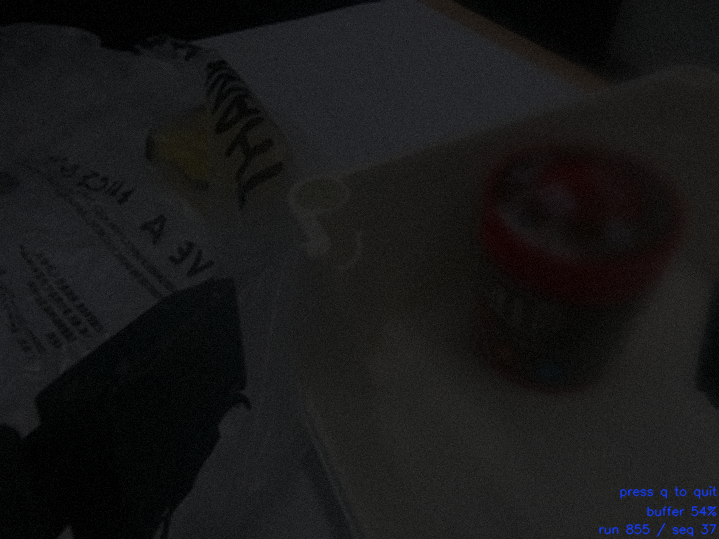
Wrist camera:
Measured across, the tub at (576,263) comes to 0.056 m.
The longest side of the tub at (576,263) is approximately 0.089 m.
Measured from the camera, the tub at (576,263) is 0.140 m away.
